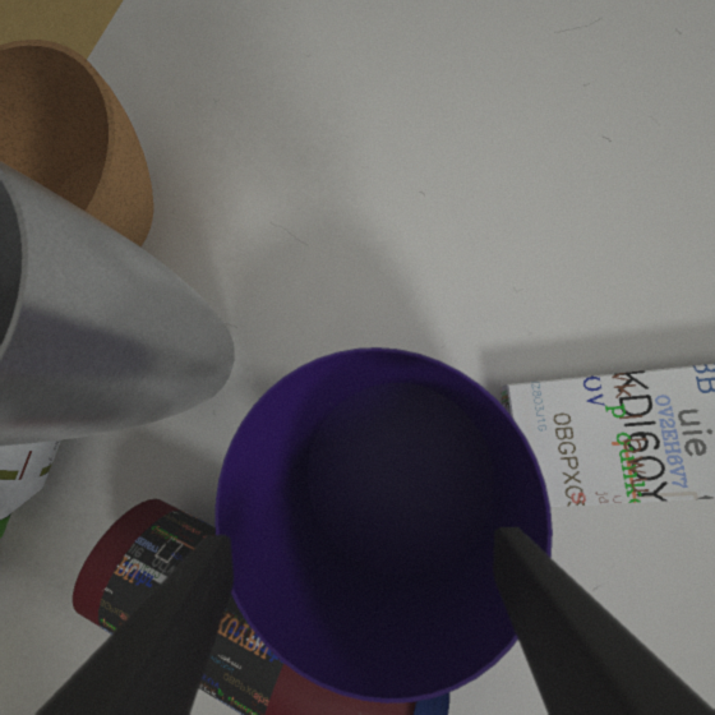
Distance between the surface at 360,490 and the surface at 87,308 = 5.8in
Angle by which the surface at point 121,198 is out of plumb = 13°
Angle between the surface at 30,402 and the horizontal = 90°
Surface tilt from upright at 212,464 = 90°
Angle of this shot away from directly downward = 13°
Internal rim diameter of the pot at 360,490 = 4.1in
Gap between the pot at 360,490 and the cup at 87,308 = 1.8in
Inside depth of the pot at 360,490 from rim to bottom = 3.4in
